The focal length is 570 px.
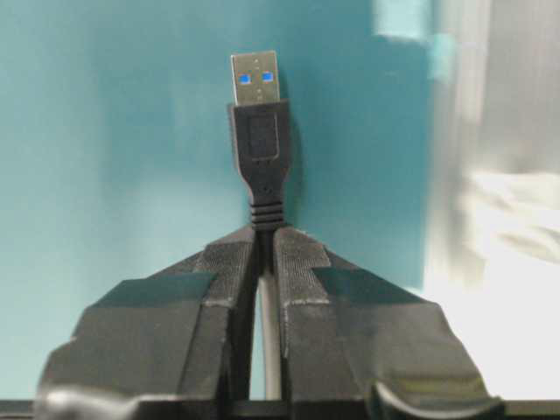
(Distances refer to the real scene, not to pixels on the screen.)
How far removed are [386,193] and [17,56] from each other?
0.364 ft

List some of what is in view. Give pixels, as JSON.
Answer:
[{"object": "USB cable", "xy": [260, 145]}]

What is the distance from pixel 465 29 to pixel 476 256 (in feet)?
0.189

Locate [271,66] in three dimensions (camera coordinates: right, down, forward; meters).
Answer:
(-0.003, -0.041, 0.152)

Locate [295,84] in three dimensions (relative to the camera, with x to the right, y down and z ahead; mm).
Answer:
(3, -39, 160)

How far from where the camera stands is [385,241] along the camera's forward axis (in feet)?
0.587

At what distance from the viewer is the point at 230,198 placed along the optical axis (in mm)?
173

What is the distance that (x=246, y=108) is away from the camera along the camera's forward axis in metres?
0.149

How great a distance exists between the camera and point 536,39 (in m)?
0.133

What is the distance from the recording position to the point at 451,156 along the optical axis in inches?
5.80

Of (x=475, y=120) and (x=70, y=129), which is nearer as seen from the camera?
(x=475, y=120)

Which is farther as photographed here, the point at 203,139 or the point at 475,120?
the point at 203,139

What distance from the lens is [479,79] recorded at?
0.453ft

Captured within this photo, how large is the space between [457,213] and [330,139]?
4.2cm

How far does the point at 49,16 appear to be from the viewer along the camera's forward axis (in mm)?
152

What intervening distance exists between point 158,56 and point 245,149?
0.036 metres

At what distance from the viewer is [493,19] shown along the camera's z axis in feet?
0.438
